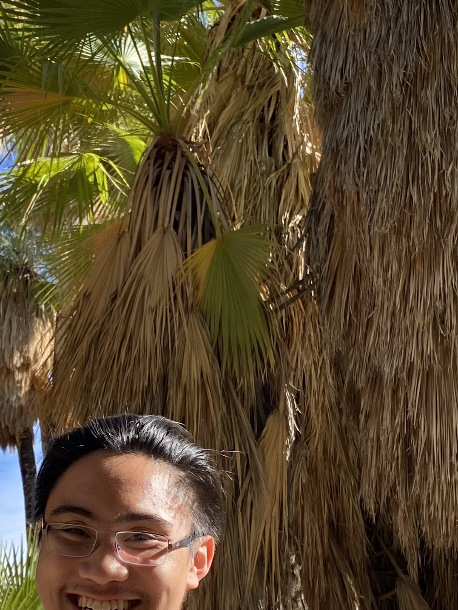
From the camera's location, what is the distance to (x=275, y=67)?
8.97 metres

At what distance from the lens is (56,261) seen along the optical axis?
9.00 metres

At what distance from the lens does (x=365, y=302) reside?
6.18 metres

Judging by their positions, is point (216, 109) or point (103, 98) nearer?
point (103, 98)

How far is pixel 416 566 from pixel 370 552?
527 millimetres

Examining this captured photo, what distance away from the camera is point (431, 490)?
18.8 feet

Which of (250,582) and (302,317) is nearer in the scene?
(250,582)

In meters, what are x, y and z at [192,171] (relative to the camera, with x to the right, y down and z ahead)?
(-0.23, -0.82, 7.51)

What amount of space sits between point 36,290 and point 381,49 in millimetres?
15607

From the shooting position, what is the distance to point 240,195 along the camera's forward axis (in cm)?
862

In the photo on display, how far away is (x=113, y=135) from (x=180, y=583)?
6934 millimetres

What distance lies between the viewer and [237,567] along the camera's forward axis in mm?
6630

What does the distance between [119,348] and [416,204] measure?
198cm

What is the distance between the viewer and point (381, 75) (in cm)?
635

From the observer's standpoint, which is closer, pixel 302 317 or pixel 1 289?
pixel 302 317

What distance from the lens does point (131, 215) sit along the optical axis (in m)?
7.41

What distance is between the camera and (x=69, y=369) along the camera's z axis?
719 cm

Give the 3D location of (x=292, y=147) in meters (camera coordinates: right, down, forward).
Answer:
(0.45, -1.13, 8.83)

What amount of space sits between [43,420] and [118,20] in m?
2.64

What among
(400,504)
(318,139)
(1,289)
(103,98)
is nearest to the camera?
(400,504)

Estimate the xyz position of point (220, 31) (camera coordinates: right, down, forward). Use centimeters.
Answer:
(-7, -182, 826)

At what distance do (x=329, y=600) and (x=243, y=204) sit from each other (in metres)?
2.83

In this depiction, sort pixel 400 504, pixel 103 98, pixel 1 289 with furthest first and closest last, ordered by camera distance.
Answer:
1. pixel 1 289
2. pixel 103 98
3. pixel 400 504
